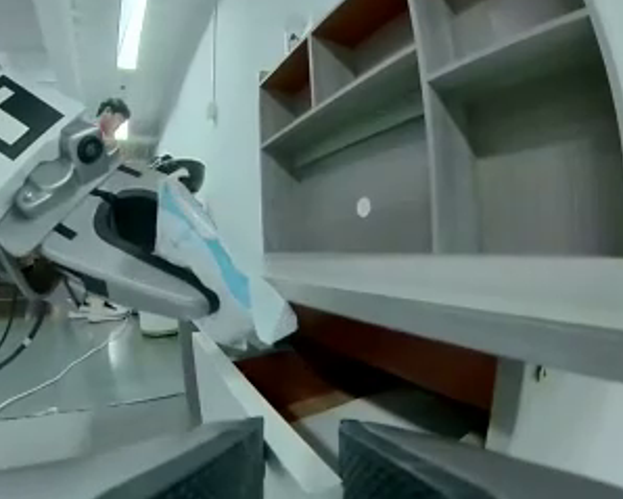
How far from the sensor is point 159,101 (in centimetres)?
383.9

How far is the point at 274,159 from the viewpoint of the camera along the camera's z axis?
0.98m

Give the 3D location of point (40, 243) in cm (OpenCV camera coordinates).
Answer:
(-15.1, -0.5, 14.3)

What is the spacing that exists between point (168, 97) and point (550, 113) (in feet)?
13.44

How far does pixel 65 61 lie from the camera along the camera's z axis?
2.29 m

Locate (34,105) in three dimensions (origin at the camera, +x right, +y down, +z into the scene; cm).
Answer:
(-17.7, -9.5, 15.3)

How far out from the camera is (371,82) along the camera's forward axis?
56.3 centimetres

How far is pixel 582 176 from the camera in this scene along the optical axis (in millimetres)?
363

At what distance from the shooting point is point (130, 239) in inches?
8.14

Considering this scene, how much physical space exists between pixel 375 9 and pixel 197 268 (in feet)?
2.38

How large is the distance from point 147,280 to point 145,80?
166.00 inches

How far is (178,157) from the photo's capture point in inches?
115.94

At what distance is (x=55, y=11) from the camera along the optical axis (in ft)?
5.53

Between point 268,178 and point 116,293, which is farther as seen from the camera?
point 268,178

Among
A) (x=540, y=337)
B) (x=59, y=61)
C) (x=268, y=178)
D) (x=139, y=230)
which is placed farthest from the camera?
(x=59, y=61)

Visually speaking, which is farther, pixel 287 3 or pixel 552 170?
pixel 287 3

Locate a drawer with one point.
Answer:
(262, 408)

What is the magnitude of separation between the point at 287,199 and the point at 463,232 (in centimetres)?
62.0
